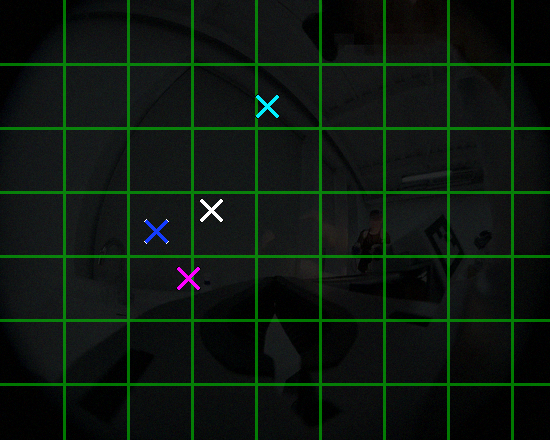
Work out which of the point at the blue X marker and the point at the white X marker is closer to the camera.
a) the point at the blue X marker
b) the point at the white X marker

a

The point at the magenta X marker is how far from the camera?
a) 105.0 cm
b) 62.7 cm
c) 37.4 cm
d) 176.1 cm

b

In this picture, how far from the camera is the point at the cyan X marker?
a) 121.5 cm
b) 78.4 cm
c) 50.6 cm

a

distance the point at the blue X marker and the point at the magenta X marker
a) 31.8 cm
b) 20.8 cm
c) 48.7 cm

a

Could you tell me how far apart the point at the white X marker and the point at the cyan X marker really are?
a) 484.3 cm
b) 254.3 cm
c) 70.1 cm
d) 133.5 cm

d

